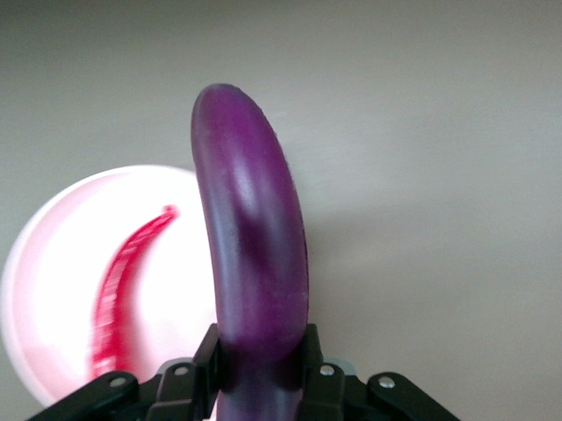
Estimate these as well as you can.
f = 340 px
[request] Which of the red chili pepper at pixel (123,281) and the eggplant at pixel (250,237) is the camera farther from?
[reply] The red chili pepper is deeper.
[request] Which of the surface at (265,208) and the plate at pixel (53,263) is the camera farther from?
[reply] The plate at pixel (53,263) is deeper.
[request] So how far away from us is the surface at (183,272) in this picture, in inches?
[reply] Close to 10.3 in.
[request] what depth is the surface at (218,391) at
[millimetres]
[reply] 141 mm, roughly.
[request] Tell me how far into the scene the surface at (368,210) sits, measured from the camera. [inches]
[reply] I'd say 10.5 in.
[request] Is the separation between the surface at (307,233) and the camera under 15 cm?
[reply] No
